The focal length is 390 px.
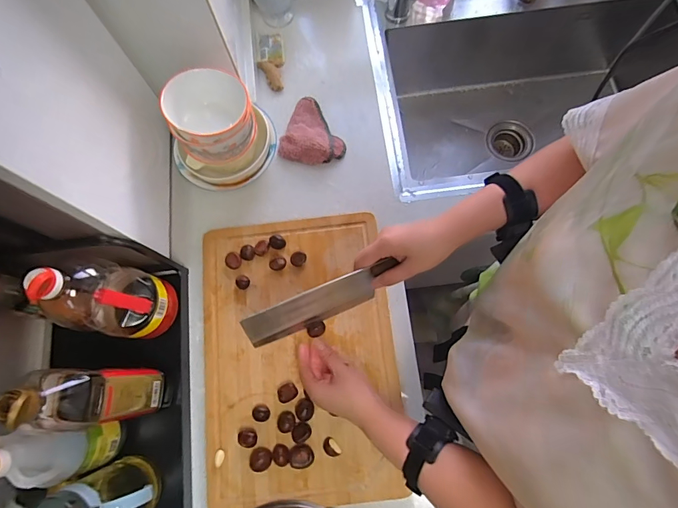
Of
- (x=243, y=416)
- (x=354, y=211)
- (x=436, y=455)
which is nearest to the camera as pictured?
(x=436, y=455)

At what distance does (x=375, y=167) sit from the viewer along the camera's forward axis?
28.23 inches

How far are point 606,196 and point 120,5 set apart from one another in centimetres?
65.4

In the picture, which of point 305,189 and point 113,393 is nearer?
point 113,393

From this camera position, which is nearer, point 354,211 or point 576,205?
point 576,205

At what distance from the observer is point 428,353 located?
4.441 feet

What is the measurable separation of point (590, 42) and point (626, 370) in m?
0.94

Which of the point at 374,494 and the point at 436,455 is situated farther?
the point at 374,494

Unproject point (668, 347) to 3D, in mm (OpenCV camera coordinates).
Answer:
(184, 52, 221)

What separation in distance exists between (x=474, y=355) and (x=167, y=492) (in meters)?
0.51

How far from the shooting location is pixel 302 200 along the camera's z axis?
0.71 m

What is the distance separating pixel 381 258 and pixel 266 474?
1.206 ft

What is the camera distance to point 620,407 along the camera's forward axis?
0.24 meters

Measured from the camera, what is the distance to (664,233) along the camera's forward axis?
0.25 metres

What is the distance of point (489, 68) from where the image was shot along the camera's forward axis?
0.94m

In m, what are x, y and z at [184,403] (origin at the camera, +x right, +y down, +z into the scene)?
(-0.242, 0.233, 0.617)

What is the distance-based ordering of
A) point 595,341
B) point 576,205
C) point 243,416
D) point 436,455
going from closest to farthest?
point 595,341, point 576,205, point 436,455, point 243,416

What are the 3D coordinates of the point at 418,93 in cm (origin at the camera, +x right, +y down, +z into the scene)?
(19.9, -40.2, 98.3)

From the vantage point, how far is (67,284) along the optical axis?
460mm

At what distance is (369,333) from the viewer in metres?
0.63

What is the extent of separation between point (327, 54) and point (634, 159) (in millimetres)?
730

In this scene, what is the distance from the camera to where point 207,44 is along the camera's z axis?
0.65 metres

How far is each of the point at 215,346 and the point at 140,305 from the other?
143mm
